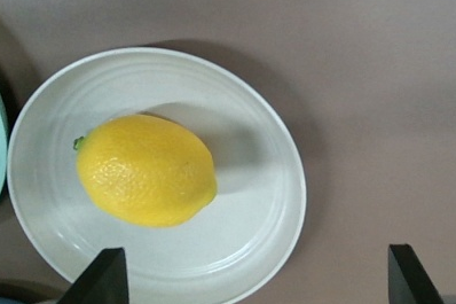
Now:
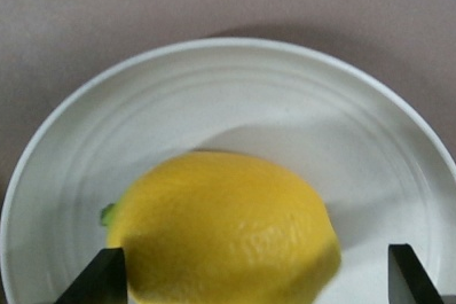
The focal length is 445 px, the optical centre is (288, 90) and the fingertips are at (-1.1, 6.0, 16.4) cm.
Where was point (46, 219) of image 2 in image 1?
[39, 138]
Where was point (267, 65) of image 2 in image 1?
[197, 69]
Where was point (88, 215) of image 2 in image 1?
[67, 138]
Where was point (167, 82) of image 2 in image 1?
[131, 65]
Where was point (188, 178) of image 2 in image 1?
[130, 131]
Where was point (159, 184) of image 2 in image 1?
[113, 131]
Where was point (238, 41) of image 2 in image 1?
[176, 53]
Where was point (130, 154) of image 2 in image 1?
[100, 105]
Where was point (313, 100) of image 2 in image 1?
[224, 95]
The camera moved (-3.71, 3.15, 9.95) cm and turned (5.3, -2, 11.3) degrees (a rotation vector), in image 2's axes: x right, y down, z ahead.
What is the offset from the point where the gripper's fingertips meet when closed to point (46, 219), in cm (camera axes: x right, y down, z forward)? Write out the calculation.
Match in image 1: (39, 138)
Lens distortion: small
Corrected for the turn = (39, 138) rotated by (-5.3, 2, -11.3) degrees = (73, 225)
Shift in x = 73 - 46 = 27 px
Pixels from centre = 73 - 288 = -215 px
Depth = (focal length * move right - pixels from centre * move ahead) / shift = (445 * (-3.71) - (-215) * 9.95) / 27 = (-1650.95 - (-2139.25)) / 27 = 488.3 / 27 = 18.1 cm
Right of the camera = (x - centre x) * depth / focal length = (46 - 288) * 18.1 / 445 = -9.8 cm
Down from the camera = (y - centre y) * depth / focal length = (219 - 90) * 18.1 / 445 = 5.2 cm
From the fingertips = (right, down, depth) - fingertips = (-9.8, 5.2, 18.1) - (-1.1, 6.0, 16.4) = (-8.7, -0.8, 1.7) cm
Would closing now pinch that exact spot? no
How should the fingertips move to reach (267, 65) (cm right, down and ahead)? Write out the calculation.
Match in image 1: (197, 69)
Lens distortion: small
Corrected for the turn = (197, 69) rotated by (-5.3, 2, -11.3) degrees = (215, 127)
Shift in y = 127 - 65 = 62 px
Pixels from centre = 127 - 90 = 37 px
Depth = (focal length * move down - pixels from centre * move ahead) / shift = (445 * 3.15 - 37 * 9.95) / 62 = (1401.75 - 368.15) / 62 = 1033.6 / 62 = 16.7 cm
Right of the camera = (x - centre x) * depth / focal length = (267 - 288) * 16.7 / 445 = -0.8 cm
Down from the camera = (y - centre y) * depth / focal length = (65 - 90) * 16.7 / 445 = -0.9 cm
From the fingertips = (right, down, depth) - fingertips = (-0.8, -0.9, 16.7) - (-1.1, 6.0, 16.4) = (0.3, -6.9, 0.3) cm
Would closing now pinch that exact spot? no
